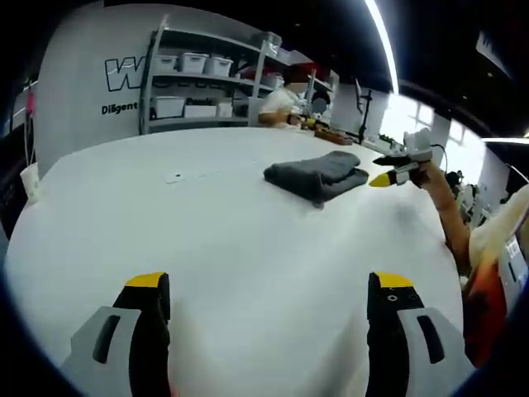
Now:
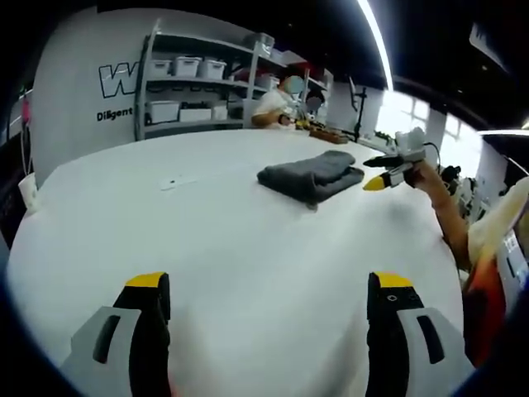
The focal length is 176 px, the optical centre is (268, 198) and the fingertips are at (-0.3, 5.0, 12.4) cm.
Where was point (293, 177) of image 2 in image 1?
[300, 175]
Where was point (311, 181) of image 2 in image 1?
[318, 180]
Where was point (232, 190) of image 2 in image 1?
[238, 186]
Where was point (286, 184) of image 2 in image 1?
[293, 181]
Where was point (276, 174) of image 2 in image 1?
[283, 171]
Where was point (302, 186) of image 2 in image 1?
[310, 184]
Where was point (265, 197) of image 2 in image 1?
[271, 194]
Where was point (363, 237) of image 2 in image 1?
[368, 237]
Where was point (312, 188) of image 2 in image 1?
[319, 186]
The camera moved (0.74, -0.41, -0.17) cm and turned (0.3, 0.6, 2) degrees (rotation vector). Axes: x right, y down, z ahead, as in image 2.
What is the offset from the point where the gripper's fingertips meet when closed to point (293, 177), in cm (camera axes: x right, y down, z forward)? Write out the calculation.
Match in image 1: (300, 175)
Lens distortion: small
With the camera's turn undone = (300, 175) rotated by (-0.3, -0.6, -2) degrees = (297, 175)
Parallax in x = 297 − 293 = 4 px, too small to triangulate
Estimated depth ≈ 32.1 cm
Right of the camera ≈ 4.6 cm
Down from the camera ≈ -4.0 cm
Offset = (right, down, depth) − fingertips = (4.6, -4.0, 32.1) − (-0.3, 5.0, 12.4) = (4.9, -9.0, 19.7) cm
Would the fingertips close on that exact spot? no
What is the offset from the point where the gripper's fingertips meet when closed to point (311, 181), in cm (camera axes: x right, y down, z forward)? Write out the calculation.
Match in image 1: (318, 180)
Lens distortion: small
With the camera's turn undone = (318, 180) rotated by (-0.3, -0.6, -2) degrees = (315, 179)
Parallax in x = 315 − 311 = 4 px, too small to triangulate
Estimated depth ≈ 30.2 cm
Right of the camera ≈ 7.6 cm
Down from the camera ≈ -3.0 cm
Offset = (right, down, depth) − fingertips = (7.6, -3.0, 30.2) − (-0.3, 5.0, 12.4) = (7.9, -8.0, 17.8) cm
Would the fingertips close on that exact spot? no
